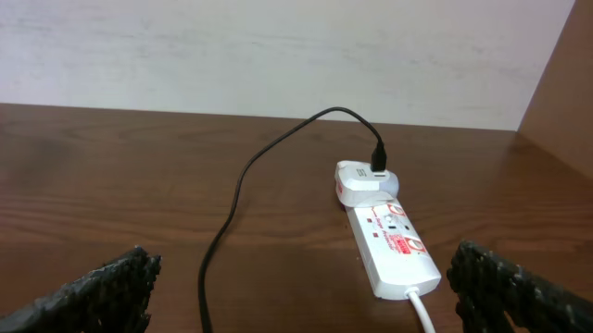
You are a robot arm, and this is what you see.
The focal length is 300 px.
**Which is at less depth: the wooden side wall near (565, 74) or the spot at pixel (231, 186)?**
The spot at pixel (231, 186)

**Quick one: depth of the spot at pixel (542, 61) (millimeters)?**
580 millimeters

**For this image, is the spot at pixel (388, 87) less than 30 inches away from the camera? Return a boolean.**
True

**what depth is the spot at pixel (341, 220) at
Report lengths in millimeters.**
369 millimeters

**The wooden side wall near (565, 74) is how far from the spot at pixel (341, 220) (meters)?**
0.527 meters

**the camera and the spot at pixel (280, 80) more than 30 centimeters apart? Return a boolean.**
True

